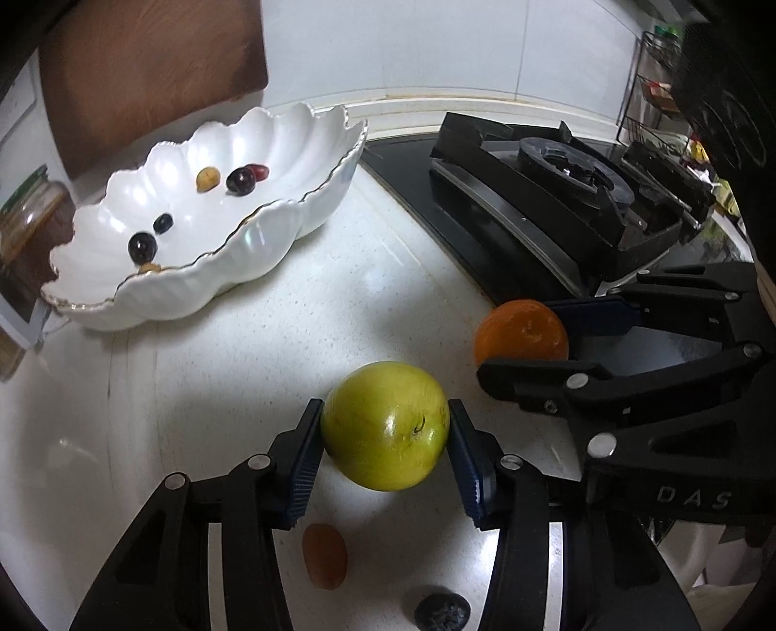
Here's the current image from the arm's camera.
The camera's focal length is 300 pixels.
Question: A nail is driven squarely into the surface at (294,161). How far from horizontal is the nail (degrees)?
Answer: 55

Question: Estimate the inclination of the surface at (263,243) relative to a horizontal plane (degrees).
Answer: 64

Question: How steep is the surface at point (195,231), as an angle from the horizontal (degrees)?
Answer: 3

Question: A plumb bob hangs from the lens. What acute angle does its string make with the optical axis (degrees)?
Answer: 37

